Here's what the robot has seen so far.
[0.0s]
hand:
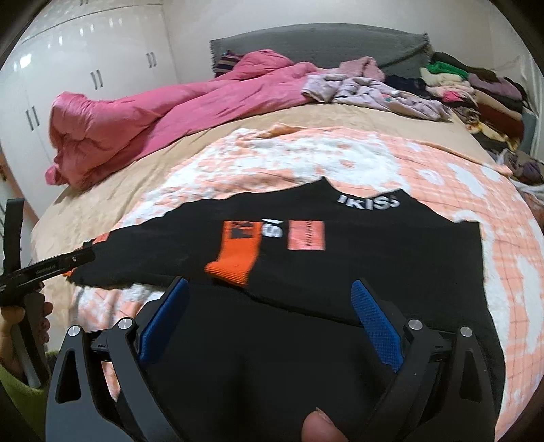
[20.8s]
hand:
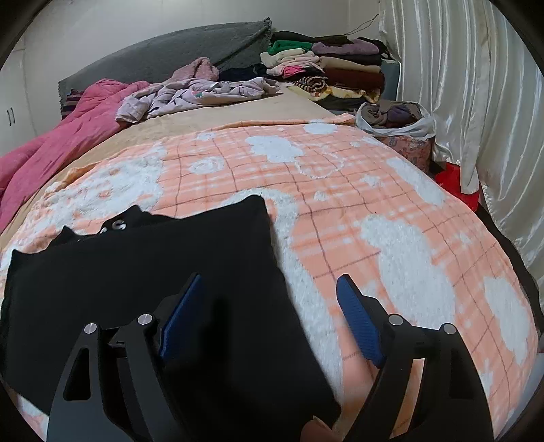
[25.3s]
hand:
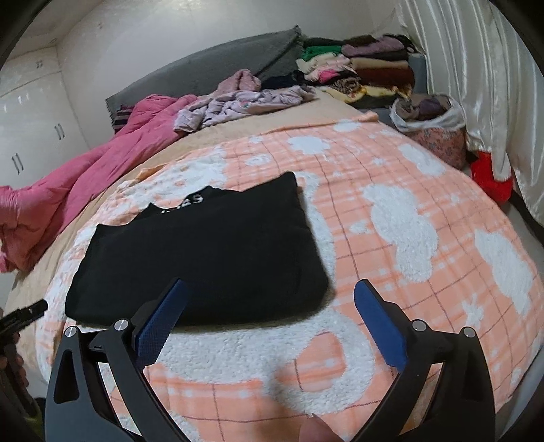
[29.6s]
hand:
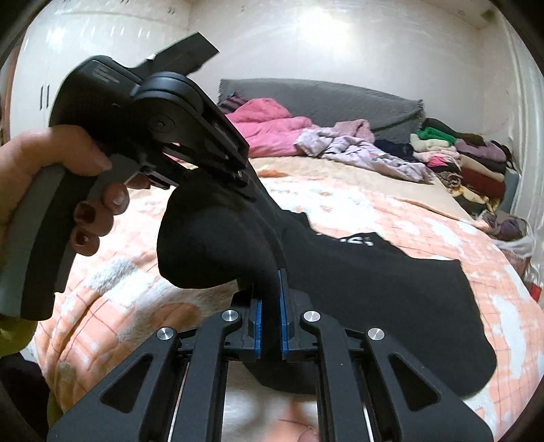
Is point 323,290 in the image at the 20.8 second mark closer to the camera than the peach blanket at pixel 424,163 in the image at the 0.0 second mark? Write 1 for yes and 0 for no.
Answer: 1
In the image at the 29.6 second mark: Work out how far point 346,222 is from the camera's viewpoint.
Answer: about 383 mm
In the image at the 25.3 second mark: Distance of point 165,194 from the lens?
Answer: about 439 mm
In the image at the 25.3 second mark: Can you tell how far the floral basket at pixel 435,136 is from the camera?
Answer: about 902 mm
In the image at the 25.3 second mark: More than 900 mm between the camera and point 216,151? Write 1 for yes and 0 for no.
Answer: 0
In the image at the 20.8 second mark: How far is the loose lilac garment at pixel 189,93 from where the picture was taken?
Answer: about 696 mm
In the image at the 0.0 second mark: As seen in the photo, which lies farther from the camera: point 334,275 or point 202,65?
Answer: point 202,65
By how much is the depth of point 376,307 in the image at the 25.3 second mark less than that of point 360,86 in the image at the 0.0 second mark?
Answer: 704 mm
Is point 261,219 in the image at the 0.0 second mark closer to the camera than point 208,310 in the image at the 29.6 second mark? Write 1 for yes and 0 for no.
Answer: 0
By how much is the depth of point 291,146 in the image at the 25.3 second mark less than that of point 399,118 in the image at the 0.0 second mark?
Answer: 128 mm
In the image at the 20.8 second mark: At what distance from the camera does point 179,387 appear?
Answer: about 93 mm
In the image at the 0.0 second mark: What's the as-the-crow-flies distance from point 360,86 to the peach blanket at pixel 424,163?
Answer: about 675 mm
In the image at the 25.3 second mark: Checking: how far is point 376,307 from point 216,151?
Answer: about 586 mm
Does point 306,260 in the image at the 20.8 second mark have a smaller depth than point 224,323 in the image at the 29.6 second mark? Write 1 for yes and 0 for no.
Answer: 0
